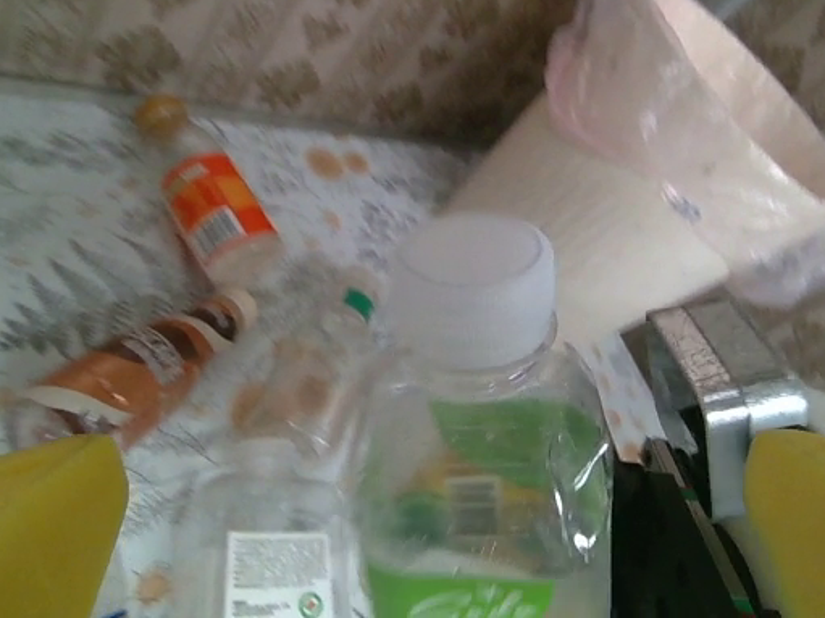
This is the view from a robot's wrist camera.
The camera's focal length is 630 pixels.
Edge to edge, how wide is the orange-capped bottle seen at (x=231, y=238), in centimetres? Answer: I'd say 6 centimetres.
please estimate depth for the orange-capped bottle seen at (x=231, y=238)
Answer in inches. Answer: It's 17 inches away.
